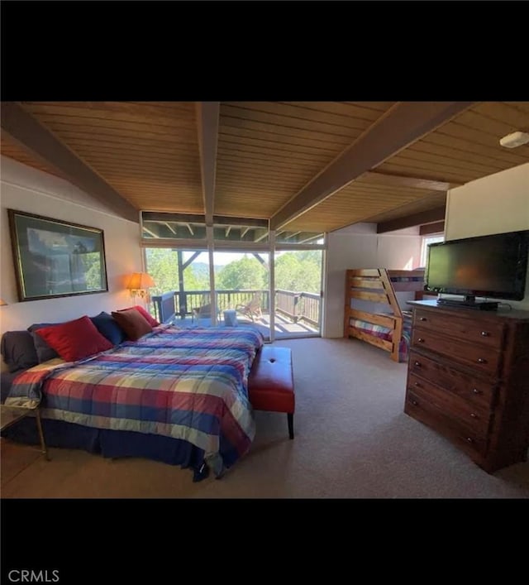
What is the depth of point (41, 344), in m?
1.929
